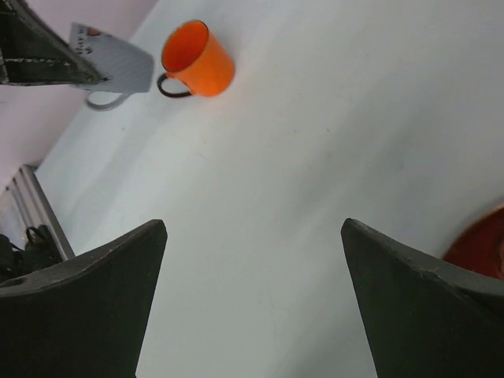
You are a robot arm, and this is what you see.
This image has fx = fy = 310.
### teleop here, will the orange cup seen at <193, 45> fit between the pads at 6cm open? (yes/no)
no

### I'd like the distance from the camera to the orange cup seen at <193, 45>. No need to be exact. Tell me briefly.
The depth of the orange cup seen at <193, 45> is 51cm.

